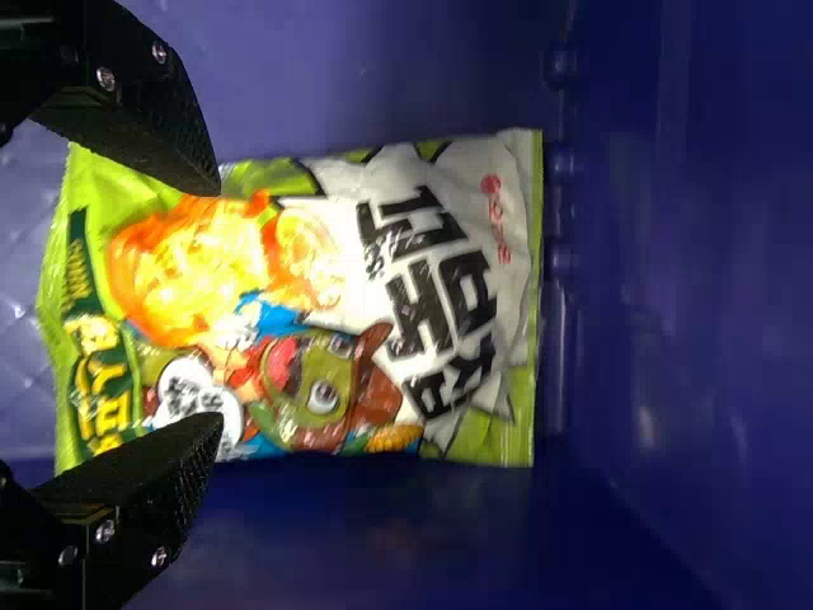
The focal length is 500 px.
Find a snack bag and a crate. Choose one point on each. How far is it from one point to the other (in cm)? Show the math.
Snack bag: pixel (330, 292), depth ≈ 21.3 cm
Crate: pixel (686, 280), depth ≈ 18.6 cm
Difference in the image plane ≈ 13.7 cm
Depth difference = 21.3 − 18.6 = 2.7 cm
Distance = √(difference in the image plane² + depth difference²) = √(13.7² + 2.7²) = 14.0 cm
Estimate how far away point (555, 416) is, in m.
0.282
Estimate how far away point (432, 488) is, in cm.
23.6
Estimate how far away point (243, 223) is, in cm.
20.4
